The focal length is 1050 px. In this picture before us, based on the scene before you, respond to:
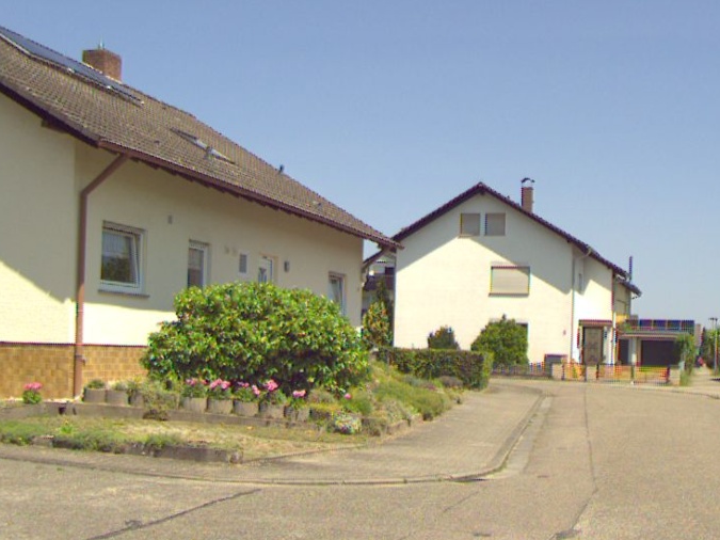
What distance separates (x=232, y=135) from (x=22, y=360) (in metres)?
15.2

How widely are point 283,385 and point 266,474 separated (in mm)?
5801

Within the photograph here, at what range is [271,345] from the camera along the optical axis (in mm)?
16686

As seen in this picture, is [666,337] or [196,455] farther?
[666,337]

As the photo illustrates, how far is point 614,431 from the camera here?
1731 centimetres

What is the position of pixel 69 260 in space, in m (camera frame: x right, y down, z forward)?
(-4.68, -0.13, 16.77)

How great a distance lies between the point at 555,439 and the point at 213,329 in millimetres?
5609

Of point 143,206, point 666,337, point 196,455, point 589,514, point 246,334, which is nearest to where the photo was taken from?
point 589,514

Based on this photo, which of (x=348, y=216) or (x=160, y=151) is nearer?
(x=160, y=151)

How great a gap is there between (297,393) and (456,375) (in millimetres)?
12440

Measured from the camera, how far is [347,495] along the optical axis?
9.19m

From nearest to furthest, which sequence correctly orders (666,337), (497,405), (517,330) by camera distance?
(497,405) → (517,330) → (666,337)

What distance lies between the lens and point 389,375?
21230 millimetres

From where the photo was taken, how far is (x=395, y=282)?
55663mm

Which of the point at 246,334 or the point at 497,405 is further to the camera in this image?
the point at 497,405

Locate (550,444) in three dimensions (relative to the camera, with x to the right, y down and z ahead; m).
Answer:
(2.71, 2.39, 14.93)

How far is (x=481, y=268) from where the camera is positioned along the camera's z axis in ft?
178

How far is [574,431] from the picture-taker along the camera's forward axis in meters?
17.1

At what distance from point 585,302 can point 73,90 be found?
4305cm

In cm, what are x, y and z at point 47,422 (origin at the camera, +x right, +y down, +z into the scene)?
(-396, 184, 1308)

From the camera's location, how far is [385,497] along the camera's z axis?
9.20 metres

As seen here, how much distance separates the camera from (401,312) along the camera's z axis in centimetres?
5552

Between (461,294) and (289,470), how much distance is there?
144 feet
